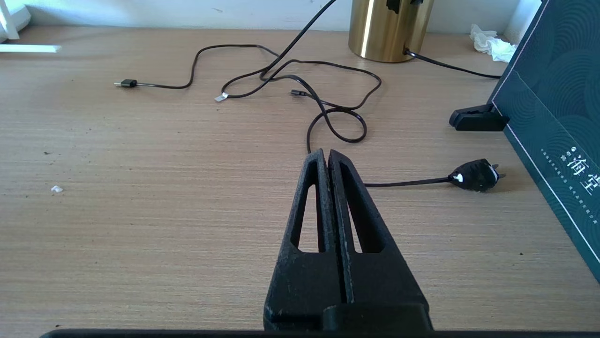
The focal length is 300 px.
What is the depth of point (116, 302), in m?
0.234
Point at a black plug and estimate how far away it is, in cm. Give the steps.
Position in the image: (476, 176)
Opposite edges: (457, 186), (497, 165)
Size in pixels = √((497 - 457)² + (186 - 165)²) = 45 px
Actual size ≈ 4.9 cm
Depth = focal length · actual size / size in pixels = 300 · 4.9 / 45 = 32.7 cm
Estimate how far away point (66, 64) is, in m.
0.480
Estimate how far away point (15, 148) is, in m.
0.349
